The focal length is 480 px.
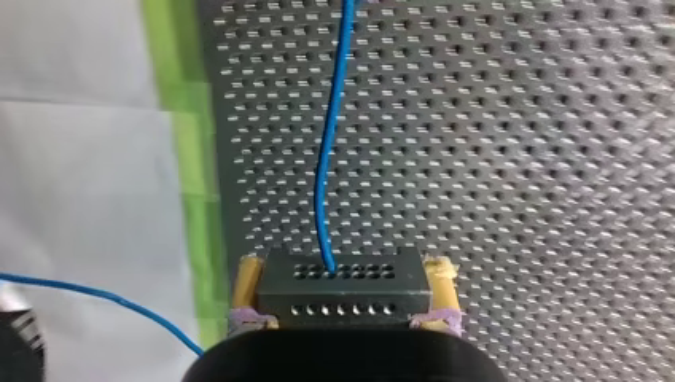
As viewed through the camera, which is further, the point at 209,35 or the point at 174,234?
the point at 174,234

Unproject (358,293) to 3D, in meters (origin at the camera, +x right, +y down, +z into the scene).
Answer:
(0.004, 0.020, 0.108)

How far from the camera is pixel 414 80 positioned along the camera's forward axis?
381mm

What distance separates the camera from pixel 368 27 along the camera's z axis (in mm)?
373

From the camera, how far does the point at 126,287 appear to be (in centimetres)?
55.7

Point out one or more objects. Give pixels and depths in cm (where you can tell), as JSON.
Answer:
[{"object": "green tape", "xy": [187, 159], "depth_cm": 45.9}, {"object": "black connector", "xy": [343, 290]}]

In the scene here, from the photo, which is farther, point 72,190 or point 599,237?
point 72,190

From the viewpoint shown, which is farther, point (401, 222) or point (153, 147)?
point (153, 147)

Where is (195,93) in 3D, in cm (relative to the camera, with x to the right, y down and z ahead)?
(-12.9, -9.9, 42.9)

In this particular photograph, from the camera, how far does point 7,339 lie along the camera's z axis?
0.635m

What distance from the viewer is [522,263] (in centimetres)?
42.3

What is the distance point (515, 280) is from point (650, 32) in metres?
0.221

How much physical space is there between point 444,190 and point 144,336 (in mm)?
402

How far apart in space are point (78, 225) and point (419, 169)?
0.389 m

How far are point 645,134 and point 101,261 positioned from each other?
55.4 cm

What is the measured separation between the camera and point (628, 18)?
0.332m

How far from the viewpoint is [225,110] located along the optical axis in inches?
16.87

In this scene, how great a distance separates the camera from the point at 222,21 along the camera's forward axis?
15.65 inches
